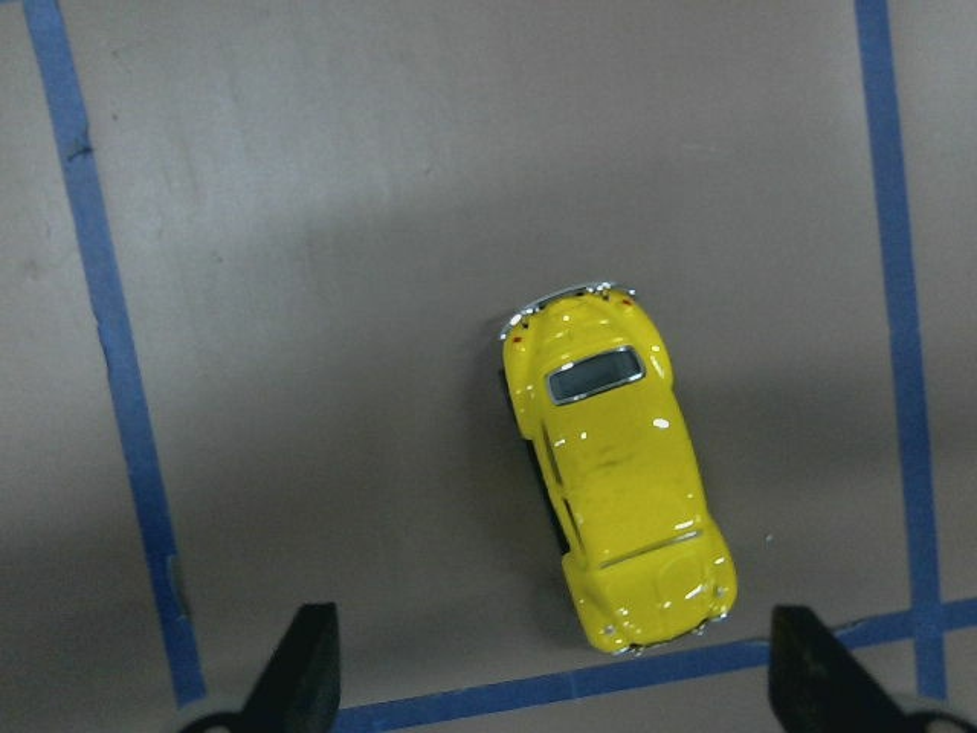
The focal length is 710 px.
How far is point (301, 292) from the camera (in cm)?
21.0
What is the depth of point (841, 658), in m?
0.121
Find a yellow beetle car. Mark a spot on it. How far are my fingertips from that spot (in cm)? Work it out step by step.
Where the fingertips would meet: at (547, 622), depth: about 16.0 cm
Yellow beetle car: at (649, 571), depth: about 19.9 cm
Ahead = object depth - fingertip depth = 19.9 - 16.0 = 3.9 cm
Right of the fingertips: about 3.2 cm
Down from the fingertips: about 0.0 cm
Total distance = sqrt(ahead^2 + right^2 + down^2) = sqrt(3.9^2 + 3.2^2 + 0.0^2) = 5.0 cm
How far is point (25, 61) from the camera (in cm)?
20.0
